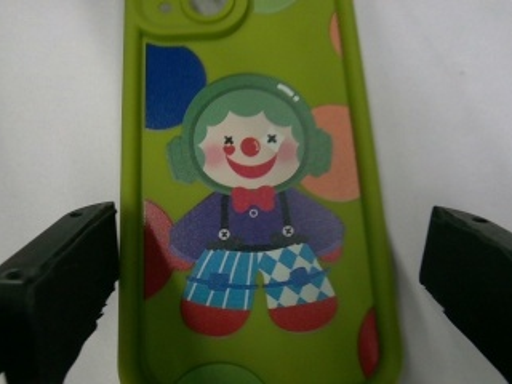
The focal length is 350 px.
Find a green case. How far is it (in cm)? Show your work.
Pixel: (256, 292)
Edges: (122, 192), (378, 192)
Size in pixels = 378 - 122 = 256 px
Physical size ≈ 7.2 cm
Depth = focal length · physical size / size in pixels = 350 · 7.2 / 256 = 9.8 cm
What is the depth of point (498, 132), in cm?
11.6
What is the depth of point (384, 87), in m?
0.12
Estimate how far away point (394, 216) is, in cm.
10.9
